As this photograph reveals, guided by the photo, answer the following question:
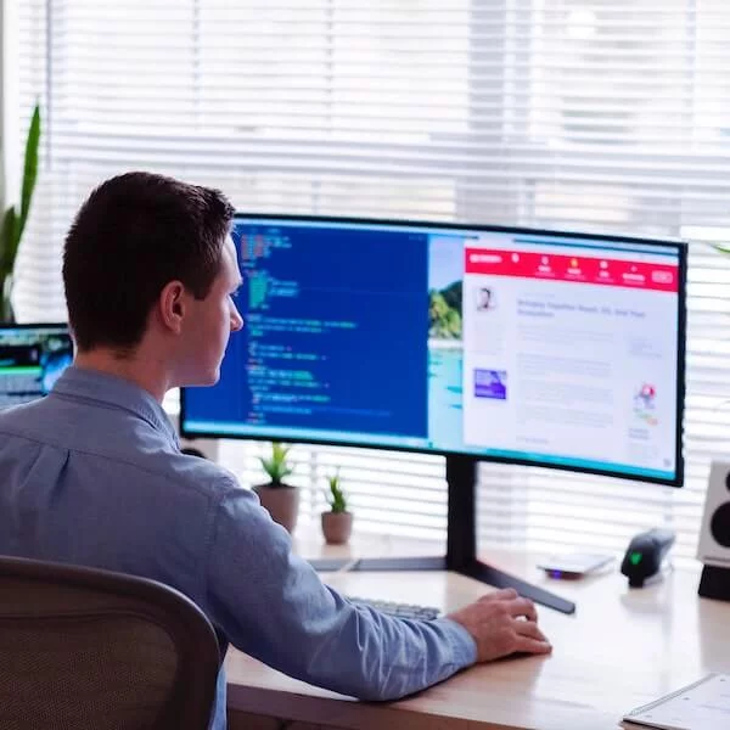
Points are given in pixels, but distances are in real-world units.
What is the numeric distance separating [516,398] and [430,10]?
1.26 m

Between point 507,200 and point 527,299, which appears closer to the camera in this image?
point 527,299

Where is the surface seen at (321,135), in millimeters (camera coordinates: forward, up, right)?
(5283, 473, -89)

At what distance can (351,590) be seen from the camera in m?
4.02

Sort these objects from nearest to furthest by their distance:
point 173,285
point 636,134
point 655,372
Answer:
point 173,285 → point 655,372 → point 636,134

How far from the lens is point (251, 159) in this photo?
5.38 meters

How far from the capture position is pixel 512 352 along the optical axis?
13.2 feet

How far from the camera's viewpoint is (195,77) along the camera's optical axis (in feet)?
17.8

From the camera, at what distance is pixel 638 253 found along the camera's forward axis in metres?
3.86

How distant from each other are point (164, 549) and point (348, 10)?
8.47ft

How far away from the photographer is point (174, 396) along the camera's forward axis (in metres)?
5.48

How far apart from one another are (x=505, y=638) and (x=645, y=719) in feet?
1.67

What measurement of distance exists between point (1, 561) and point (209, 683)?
246 millimetres

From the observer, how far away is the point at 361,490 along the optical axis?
5343mm

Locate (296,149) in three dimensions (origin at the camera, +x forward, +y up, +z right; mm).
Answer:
(5313, 448, -143)

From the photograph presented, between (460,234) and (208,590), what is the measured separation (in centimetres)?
133

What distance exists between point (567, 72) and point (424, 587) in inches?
49.5

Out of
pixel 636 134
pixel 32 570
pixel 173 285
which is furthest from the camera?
pixel 636 134

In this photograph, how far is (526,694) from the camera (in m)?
3.27

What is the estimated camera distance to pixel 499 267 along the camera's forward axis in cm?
400

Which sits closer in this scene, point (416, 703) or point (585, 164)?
point (416, 703)

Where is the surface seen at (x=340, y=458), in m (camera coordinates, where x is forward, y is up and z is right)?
(5.36, -0.19, -0.05)

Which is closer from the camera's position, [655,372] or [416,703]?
[416,703]
